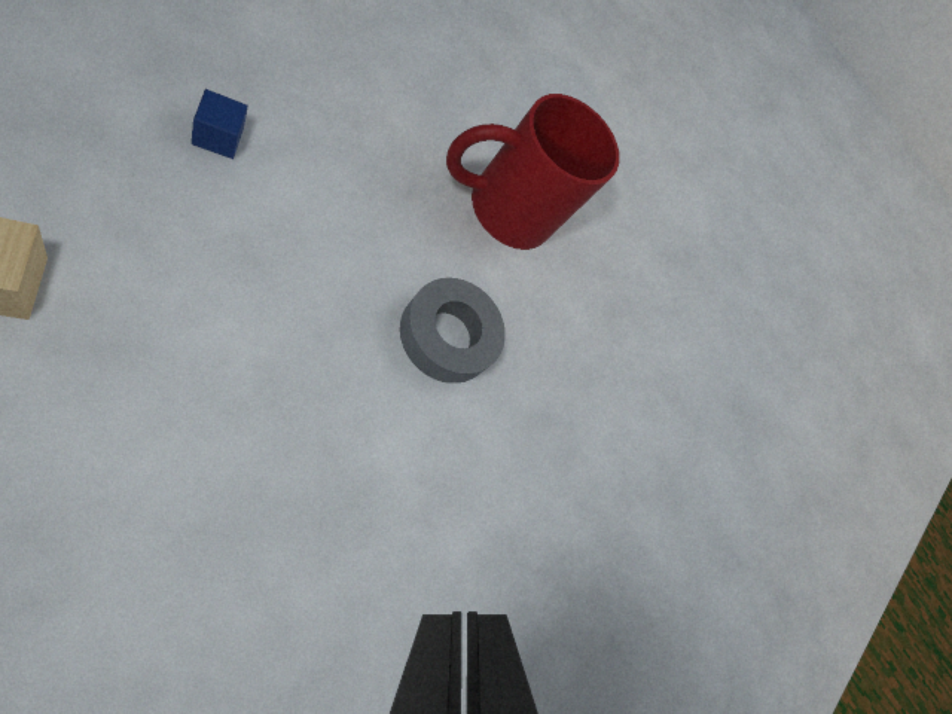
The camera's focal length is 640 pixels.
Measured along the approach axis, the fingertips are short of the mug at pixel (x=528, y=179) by thirty-one centimetres.
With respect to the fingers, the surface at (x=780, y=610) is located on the right.
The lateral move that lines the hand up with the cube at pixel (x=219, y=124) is fourteen centimetres left.
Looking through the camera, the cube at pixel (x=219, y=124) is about thirty-seven centimetres away.
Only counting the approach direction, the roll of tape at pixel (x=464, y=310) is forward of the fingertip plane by thirty-one centimetres.
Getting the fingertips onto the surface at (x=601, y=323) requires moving ten centimetres right, three centimetres up and thirty-seven centimetres forward.
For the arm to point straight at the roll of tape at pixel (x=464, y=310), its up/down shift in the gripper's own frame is four centimetres up.
